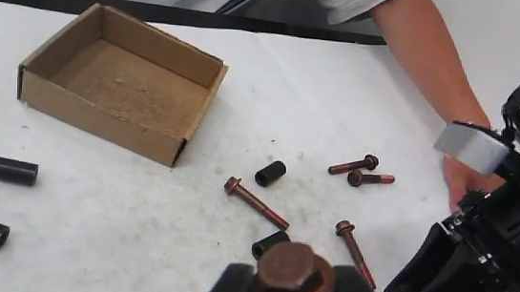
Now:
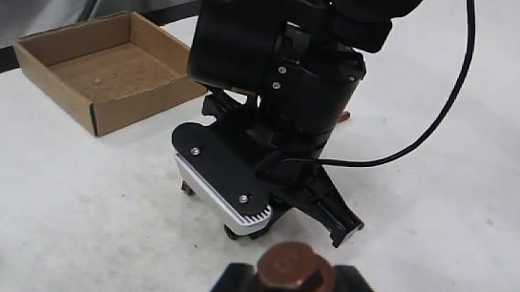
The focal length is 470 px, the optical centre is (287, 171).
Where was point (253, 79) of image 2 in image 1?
moved
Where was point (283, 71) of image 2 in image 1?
moved
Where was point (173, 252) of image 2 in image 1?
[196, 241]
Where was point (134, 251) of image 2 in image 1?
[163, 225]
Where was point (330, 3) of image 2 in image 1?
moved
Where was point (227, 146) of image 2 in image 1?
moved
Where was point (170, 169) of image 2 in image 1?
[219, 164]
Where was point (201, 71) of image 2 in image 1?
moved
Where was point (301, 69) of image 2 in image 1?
moved
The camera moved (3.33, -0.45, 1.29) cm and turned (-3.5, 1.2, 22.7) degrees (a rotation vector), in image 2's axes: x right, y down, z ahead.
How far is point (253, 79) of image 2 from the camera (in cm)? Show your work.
Match in image 1: it moved, so can't triangulate
Depth ≈ 27.5 cm
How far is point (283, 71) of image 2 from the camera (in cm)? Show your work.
Match in image 1: it moved, so can't triangulate
Depth ≈ 27.2 cm
